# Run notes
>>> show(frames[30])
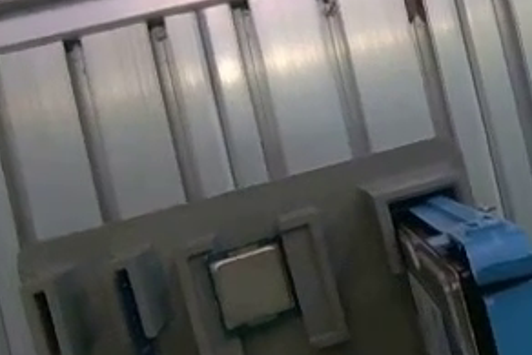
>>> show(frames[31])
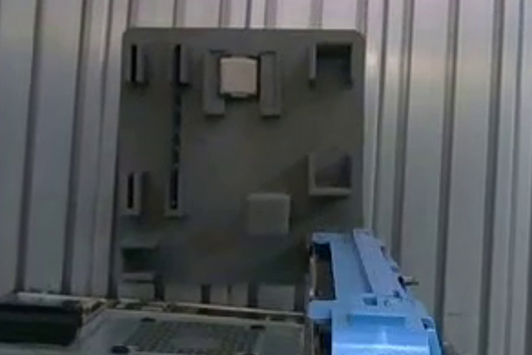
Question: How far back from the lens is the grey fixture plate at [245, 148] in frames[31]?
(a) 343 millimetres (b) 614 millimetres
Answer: b

